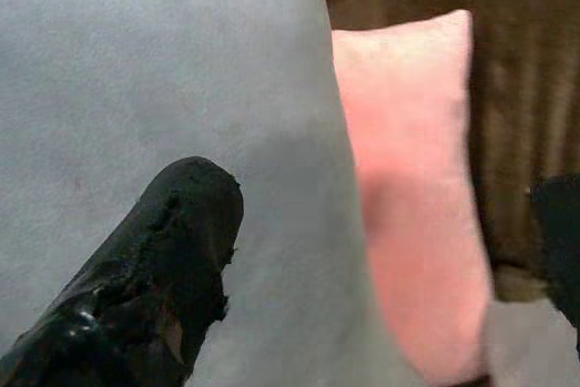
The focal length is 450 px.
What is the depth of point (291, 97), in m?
0.209
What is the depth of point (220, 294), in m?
0.084
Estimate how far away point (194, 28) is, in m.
0.181
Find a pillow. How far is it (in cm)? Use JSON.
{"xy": [403, 75], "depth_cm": 45.0}
